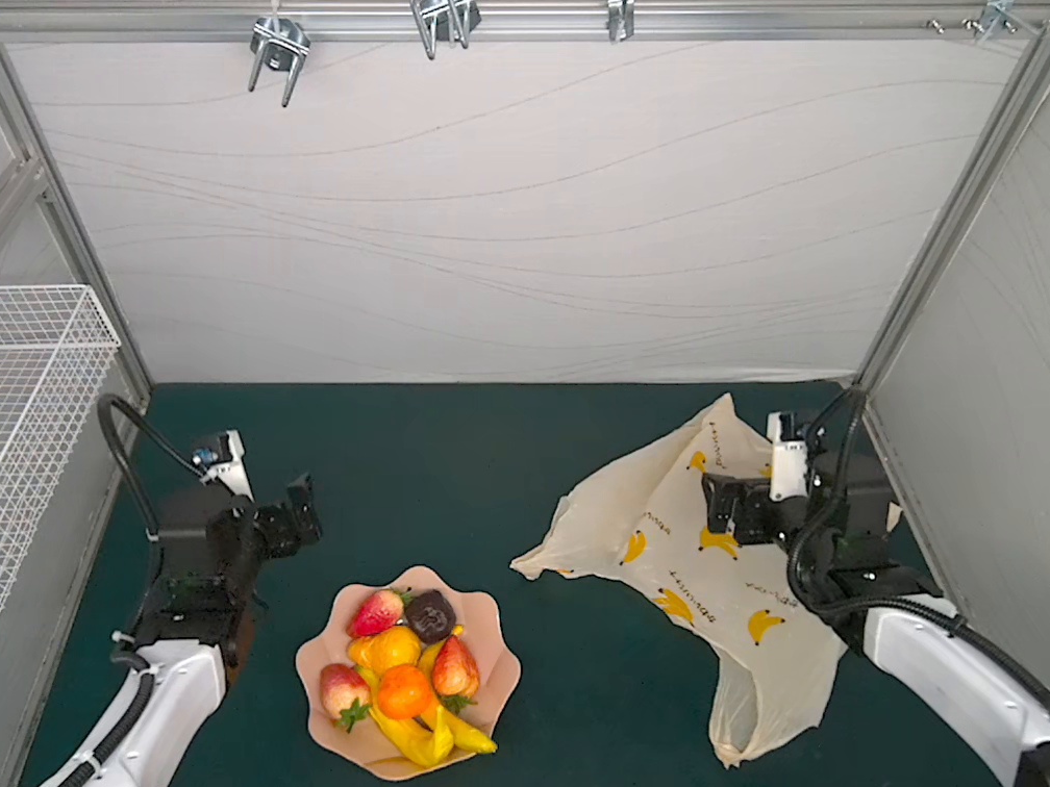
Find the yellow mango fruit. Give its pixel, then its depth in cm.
(397, 646), 88.0 cm
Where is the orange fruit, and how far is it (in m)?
(403, 691), 0.830 m
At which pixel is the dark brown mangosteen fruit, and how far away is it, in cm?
(431, 615), 89.6 cm
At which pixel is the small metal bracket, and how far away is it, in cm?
(621, 19), 80.4 cm
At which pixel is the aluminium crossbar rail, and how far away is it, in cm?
(497, 16), 80.8 cm
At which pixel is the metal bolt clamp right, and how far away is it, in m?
(998, 14), 0.791 m
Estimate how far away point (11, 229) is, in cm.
87.7
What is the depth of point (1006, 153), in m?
0.952
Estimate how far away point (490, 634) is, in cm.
91.2
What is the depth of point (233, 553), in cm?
68.2
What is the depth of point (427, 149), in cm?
96.2
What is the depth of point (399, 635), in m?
0.891
